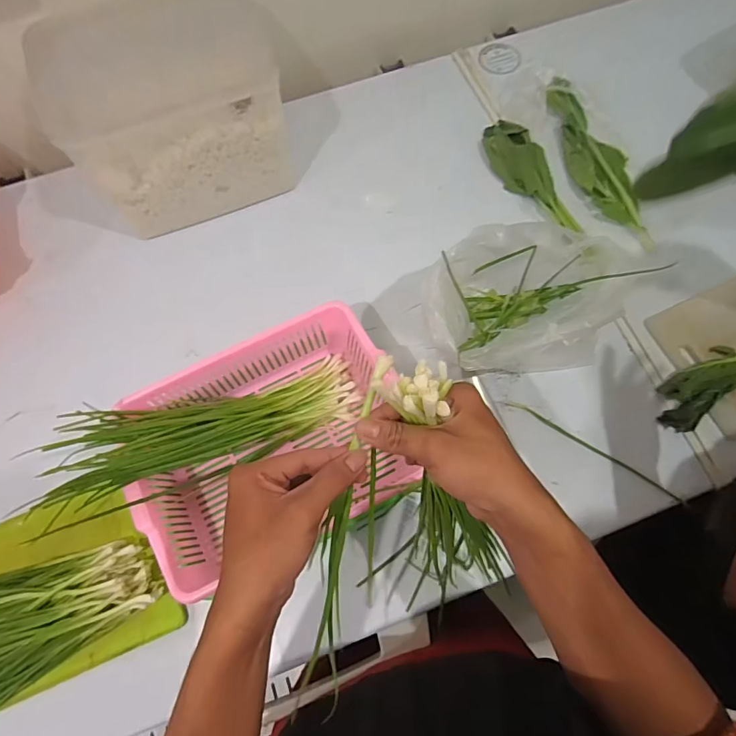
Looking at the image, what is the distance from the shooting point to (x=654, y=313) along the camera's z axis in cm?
64.9

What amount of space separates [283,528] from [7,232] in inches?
29.66

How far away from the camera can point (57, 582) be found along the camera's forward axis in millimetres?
508

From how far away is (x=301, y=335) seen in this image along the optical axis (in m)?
0.590

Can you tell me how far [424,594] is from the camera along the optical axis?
1.732ft

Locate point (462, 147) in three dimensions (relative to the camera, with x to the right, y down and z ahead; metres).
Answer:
(0.161, -0.374, 0.781)

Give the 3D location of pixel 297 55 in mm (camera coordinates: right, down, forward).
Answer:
(-126, -556, 828)

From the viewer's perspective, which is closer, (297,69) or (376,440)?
(376,440)

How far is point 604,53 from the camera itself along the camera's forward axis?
0.770 meters

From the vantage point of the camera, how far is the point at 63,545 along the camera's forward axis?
1.838ft

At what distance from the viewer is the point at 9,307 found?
2.234ft

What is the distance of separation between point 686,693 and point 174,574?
17.90 inches

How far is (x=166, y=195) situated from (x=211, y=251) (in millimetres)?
100

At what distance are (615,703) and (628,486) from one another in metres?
0.326

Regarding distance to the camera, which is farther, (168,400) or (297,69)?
(297,69)

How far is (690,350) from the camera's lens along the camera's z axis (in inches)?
24.68

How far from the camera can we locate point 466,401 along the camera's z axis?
32.3cm

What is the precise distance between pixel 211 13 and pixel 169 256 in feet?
1.090

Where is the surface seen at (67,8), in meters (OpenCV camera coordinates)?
(-0.398, -0.474, 0.619)

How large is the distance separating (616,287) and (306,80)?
0.678 metres

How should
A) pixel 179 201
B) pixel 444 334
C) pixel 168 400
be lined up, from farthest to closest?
1. pixel 179 201
2. pixel 168 400
3. pixel 444 334

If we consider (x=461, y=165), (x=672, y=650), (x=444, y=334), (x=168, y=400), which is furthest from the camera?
(x=461, y=165)

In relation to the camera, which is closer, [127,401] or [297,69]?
[127,401]
